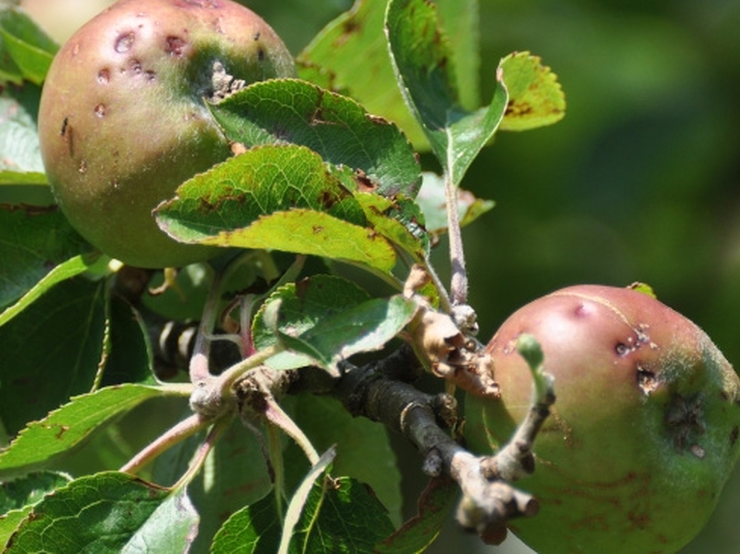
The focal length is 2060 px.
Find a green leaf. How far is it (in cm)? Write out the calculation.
Position in the image: (276, 209)
Edges: (164, 203), (394, 248)
Size in the image = √((394 − 164)² + (248 − 203)²) = 234 px
Real size ≈ 4.4 cm
Distance from the camera = focal length × real size / size in the image = 2060 × 4.4 / 234 = 38.7 cm
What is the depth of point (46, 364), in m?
0.451
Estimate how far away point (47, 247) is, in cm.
44.2
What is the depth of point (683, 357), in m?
0.387
